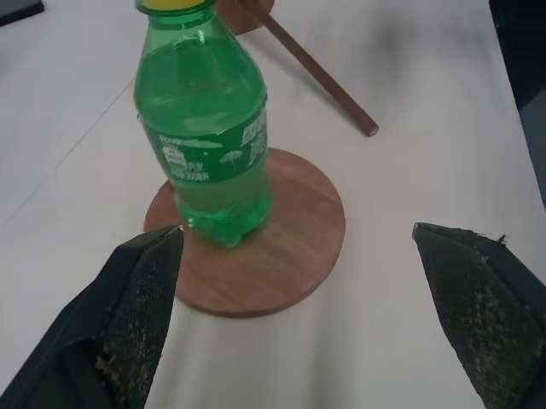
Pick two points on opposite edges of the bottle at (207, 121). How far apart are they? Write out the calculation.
Physical span ≈ 5.9 cm
Endpoints: (142, 124), (266, 120)
Apparent span = √((266 − 142)² + (124 − 120)²) = 124 px
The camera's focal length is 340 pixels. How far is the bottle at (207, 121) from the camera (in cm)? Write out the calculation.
Distance from the camera = focal length × physical span ÷ apparent span = 340 × 5.9 ÷ 124 = 16.2 cm
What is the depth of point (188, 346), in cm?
19.5
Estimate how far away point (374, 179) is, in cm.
26.4
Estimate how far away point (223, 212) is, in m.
0.20
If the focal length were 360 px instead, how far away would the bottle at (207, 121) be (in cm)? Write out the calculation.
Distance from the camera = focal length × physical span ÷ apparent span = 360 × 5.9 ÷ 124 = 17.1 cm
